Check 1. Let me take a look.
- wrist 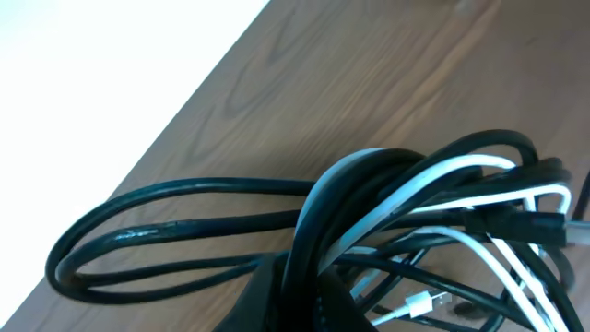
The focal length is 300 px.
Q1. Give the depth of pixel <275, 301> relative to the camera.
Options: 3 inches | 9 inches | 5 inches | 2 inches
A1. 3 inches

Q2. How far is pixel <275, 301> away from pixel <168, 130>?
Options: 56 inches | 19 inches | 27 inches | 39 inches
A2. 19 inches

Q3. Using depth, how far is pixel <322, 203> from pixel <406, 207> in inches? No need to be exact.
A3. 1 inch

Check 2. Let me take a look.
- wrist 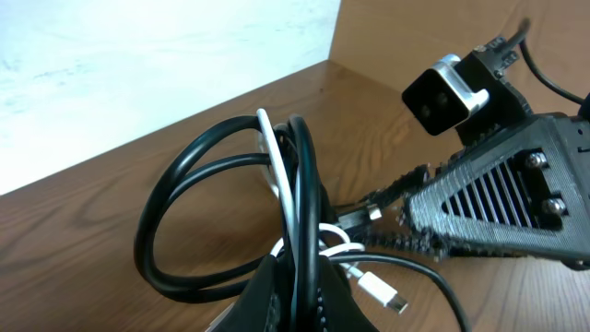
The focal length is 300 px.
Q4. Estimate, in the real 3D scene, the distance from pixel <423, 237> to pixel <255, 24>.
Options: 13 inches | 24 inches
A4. 24 inches

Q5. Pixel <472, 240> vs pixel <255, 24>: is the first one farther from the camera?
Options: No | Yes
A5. No

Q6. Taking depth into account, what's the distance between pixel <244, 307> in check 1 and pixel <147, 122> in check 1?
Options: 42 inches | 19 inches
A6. 19 inches

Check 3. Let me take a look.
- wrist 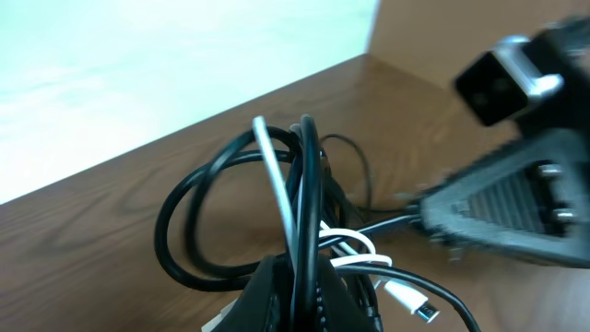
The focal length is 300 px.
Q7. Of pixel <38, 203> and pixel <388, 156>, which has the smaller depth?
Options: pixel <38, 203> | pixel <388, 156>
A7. pixel <38, 203>

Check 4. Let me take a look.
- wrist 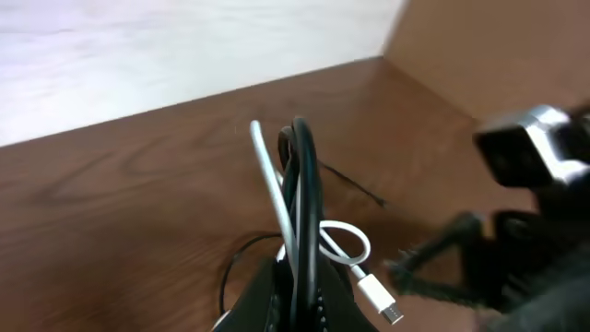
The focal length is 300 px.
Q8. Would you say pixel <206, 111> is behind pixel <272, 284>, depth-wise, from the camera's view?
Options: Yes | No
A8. Yes

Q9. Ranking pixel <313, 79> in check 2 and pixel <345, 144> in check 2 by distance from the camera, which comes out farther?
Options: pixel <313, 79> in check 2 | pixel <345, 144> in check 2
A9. pixel <313, 79> in check 2

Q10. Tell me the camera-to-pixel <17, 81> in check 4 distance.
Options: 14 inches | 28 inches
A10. 14 inches

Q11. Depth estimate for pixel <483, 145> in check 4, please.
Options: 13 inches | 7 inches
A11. 7 inches

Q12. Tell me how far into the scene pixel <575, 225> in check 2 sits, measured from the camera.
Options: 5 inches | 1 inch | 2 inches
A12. 5 inches

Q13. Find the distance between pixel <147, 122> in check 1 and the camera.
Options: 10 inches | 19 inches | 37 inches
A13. 19 inches

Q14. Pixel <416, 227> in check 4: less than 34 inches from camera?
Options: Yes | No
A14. Yes

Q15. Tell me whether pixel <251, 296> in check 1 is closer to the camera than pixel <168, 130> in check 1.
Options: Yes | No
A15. Yes

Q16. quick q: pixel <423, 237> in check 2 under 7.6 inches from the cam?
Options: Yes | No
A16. Yes

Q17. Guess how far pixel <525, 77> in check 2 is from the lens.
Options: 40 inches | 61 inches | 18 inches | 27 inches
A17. 27 inches

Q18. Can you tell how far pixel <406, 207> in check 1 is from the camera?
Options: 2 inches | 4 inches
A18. 4 inches

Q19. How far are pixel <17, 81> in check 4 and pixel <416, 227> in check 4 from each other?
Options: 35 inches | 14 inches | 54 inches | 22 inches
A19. 22 inches

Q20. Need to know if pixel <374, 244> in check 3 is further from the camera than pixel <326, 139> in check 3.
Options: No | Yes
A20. No

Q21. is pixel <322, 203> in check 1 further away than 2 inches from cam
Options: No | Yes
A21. Yes

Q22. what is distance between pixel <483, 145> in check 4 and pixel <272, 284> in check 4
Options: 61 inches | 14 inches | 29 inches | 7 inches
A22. 7 inches

